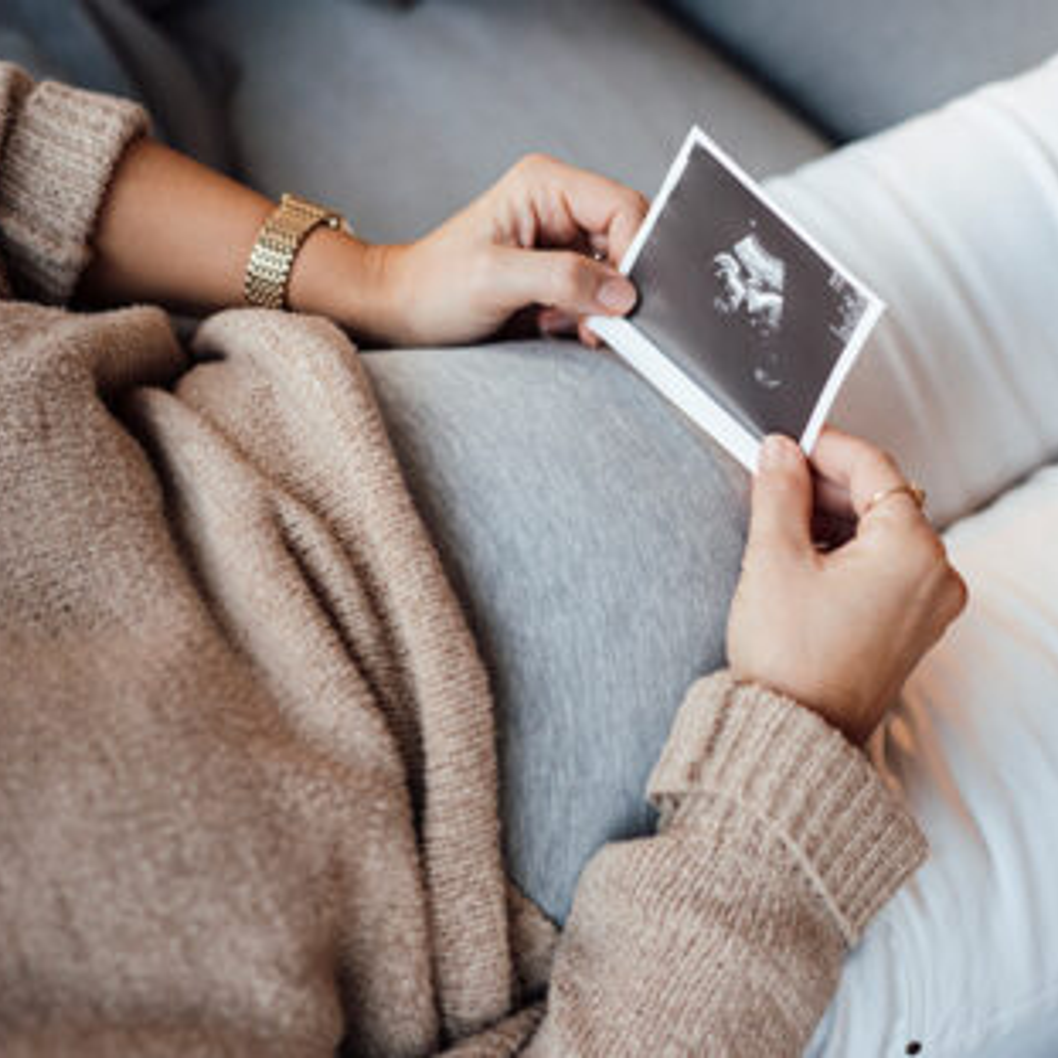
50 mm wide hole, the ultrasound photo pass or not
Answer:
No
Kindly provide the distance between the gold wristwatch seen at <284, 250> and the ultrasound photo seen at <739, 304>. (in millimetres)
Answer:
Around 162 mm
